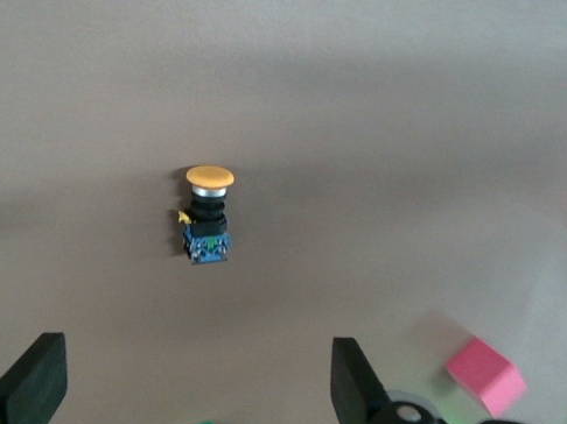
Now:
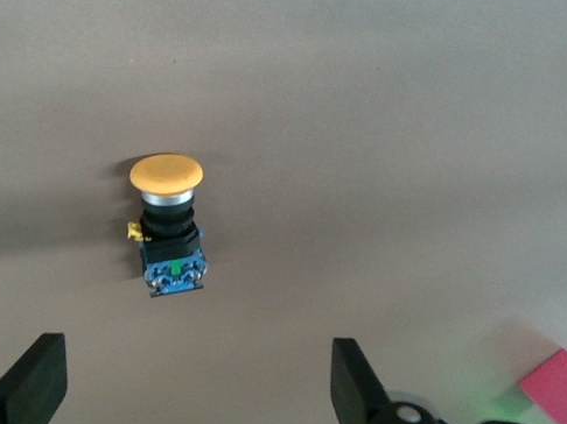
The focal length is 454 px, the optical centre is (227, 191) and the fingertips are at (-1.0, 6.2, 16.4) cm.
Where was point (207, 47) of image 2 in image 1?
[237, 98]
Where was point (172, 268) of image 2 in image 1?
[208, 243]
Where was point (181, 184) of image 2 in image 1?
[223, 182]
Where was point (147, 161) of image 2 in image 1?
[196, 168]
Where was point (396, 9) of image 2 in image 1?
[353, 81]
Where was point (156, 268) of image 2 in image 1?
[198, 242]
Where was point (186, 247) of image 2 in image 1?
[219, 228]
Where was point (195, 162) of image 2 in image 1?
[228, 171]
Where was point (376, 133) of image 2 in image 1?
[341, 159]
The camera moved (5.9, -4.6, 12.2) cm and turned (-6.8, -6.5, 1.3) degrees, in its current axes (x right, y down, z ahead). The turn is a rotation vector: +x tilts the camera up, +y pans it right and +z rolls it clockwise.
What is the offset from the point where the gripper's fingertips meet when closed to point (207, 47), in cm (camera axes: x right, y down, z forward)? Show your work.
Same point in image 1: (237, 98)
Lens distortion: small
Without the rotation = (237, 98) rotated by (6.8, 6.5, -1.3) degrees = (287, 38)
Shift in x = 287 - 207 = 80 px
Pixels from centre = 287 - 227 = 60 px
Depth = (focal length * move right - pixels from centre * move ahead) / shift = (454 * 5.9 - 60 * 12.2) / 80 = (2678.6 - 732) / 80 = 1946.6 / 80 = 24.3 cm
Right of the camera = (x - centre x) * depth / focal length = (207 - 227) * 24.3 / 454 = -1.1 cm
Down from the camera = (y - centre y) * depth / focal length = (47 - 191) * 24.3 / 454 = -7.7 cm
Offset = (right, down, depth) - fingertips = (-1.1, -7.7, 24.3) - (-1.0, 6.2, 16.4) = (-0.1, -13.9, 7.9) cm
Would the fingertips close on that exact spot? no
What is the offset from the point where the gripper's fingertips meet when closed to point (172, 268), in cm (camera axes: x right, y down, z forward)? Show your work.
Same point in image 1: (208, 243)
Lens distortion: small
Without the rotation = (208, 243) rotated by (6.8, 6.5, -1.3) degrees = (260, 189)
Shift in x = 260 - 172 = 88 px
Pixels from centre = 260 - 227 = 33 px
Depth = (focal length * move right - pixels from centre * move ahead) / shift = (454 * 5.9 - 33 * 12.2) / 88 = (2678.6 - 402.6) / 88 = 2276 / 88 = 25.9 cm
Right of the camera = (x - centre x) * depth / focal length = (172 - 227) * 25.9 / 454 = -3.1 cm
Down from the camera = (y - centre y) * depth / focal length = (268 - 191) * 25.9 / 454 = 4.4 cm
Offset = (right, down, depth) - fingertips = (-3.1, 4.4, 25.9) - (-1.0, 6.2, 16.4) = (-2.1, -1.8, 9.5) cm
Would the fingertips close on that exact spot? no
